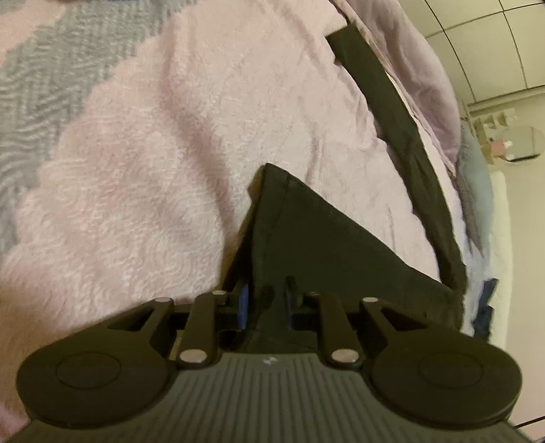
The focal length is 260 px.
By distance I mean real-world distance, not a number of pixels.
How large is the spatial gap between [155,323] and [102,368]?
2.7 cm

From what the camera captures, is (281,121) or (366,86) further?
(366,86)

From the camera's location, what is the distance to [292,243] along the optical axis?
0.591 ft

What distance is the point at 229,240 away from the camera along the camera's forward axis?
166 mm

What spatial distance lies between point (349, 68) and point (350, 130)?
0.120 m

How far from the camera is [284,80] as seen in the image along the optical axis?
0.220 meters

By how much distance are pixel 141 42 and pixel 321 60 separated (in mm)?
222

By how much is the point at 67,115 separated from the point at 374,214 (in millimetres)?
318

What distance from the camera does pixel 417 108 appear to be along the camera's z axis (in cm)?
54.0

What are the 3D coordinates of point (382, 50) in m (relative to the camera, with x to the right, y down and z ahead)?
(0.238, -0.367, 0.435)

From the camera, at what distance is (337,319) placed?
8.0 cm

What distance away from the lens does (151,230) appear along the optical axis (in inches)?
5.34

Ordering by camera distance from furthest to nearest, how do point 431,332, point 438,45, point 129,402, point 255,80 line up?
point 438,45, point 255,80, point 431,332, point 129,402

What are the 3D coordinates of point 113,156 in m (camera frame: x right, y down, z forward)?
(-0.090, -0.036, 0.124)

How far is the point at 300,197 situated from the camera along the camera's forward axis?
19.2cm

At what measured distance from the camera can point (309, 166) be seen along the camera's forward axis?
0.756ft

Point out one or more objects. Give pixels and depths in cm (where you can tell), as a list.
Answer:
- garment (309, 248)
- pale pink quilted bedspread (163, 177): 14.6 cm

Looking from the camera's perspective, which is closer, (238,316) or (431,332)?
(431,332)
